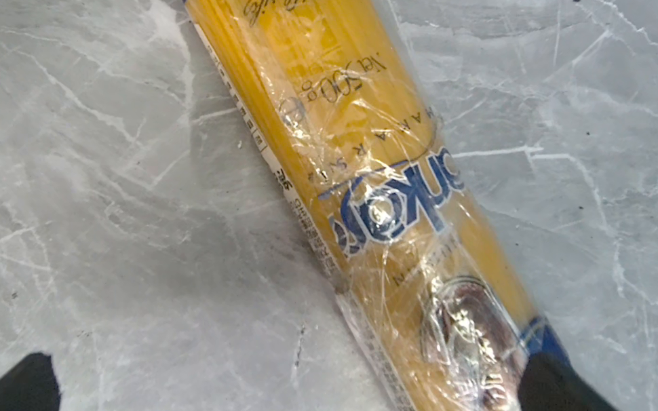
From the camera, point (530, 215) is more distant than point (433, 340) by 4.7 cm.
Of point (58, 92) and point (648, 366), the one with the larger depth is point (648, 366).
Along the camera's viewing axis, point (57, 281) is 16.5 cm out.
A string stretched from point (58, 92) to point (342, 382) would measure 15.1 cm.
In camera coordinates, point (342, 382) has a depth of 19.0 cm.
